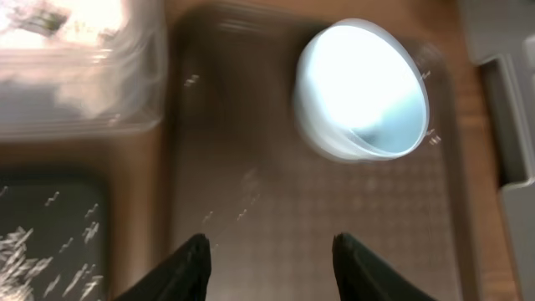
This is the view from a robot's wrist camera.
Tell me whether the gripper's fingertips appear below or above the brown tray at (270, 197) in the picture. below
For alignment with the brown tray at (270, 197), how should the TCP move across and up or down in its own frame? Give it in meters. 0.001 right, 0.067 down
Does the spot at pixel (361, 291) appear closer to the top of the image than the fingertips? no
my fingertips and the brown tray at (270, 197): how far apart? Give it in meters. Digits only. 0.139
